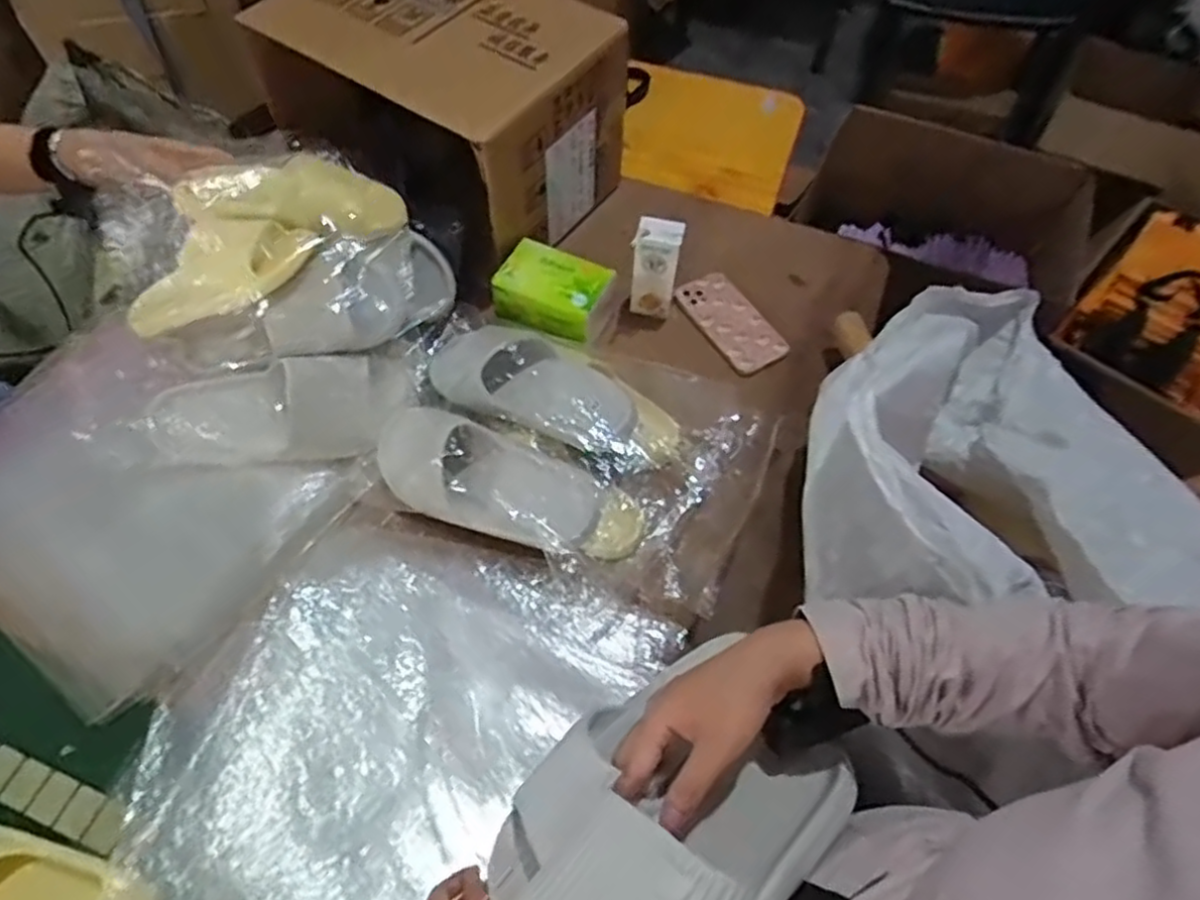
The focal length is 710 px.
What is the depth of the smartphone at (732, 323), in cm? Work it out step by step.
Edge pixels: (692, 280), (767, 366)
Physical size parallel to the image plane ≈ 15.3 cm
Size in pixels = √((767 - 692)² + (366 - 280)²) = 114 px
Distance = focal length × physical size / size in pixels = 710 × 15.3 / 114 = 95.3 cm
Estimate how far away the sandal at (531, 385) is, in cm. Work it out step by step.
Edge pixels: (436, 352), (636, 422)
Physical size parallel to the image plane ≈ 23.8 cm
Size in pixels = √((636 - 436)² + (422 - 352)²) = 212 px
Distance = focal length × physical size / size in pixels = 710 × 23.8 / 212 = 79.7 cm
